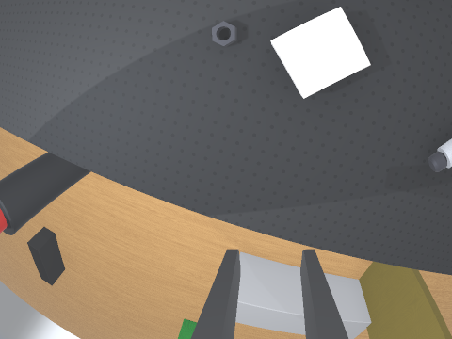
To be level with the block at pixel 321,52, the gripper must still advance 76 millimetres.
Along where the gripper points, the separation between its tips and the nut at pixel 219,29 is 97 millimetres.
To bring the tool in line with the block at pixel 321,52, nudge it right.
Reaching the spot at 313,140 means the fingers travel 32 millimetres right, 25 millimetres up and 98 millimetres forward.
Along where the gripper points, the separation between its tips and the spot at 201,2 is 102 millimetres.
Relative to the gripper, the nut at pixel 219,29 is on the left.
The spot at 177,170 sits 128 millimetres from the gripper's fingertips.
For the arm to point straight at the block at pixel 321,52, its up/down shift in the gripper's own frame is 91 millimetres up.
